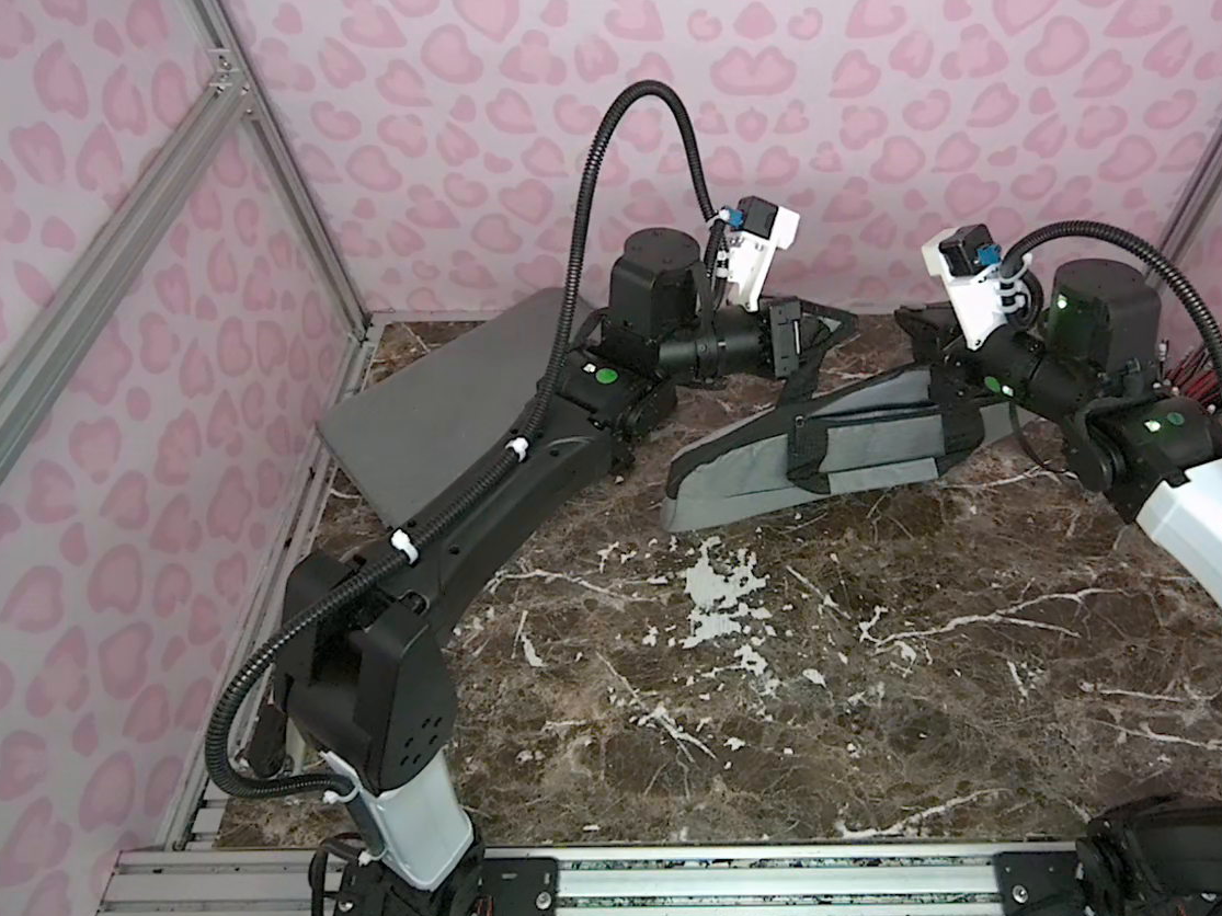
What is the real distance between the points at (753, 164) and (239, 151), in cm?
63.2
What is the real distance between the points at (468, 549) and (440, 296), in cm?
84.1
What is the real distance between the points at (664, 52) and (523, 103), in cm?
18.7
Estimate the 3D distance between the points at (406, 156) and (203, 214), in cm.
24.9
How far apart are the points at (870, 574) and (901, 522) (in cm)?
8.6
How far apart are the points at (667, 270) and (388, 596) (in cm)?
28.1
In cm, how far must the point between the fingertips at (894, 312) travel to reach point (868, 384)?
7.0
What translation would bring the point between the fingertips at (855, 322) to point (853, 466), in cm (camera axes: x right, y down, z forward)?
1.0, 13.3, 6.5
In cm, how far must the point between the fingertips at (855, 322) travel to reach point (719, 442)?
16.1
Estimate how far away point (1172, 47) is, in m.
0.959
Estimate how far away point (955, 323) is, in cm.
65.1
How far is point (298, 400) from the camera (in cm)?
113.7
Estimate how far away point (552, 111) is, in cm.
102.4
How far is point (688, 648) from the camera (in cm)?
91.1
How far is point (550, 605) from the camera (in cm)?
94.5
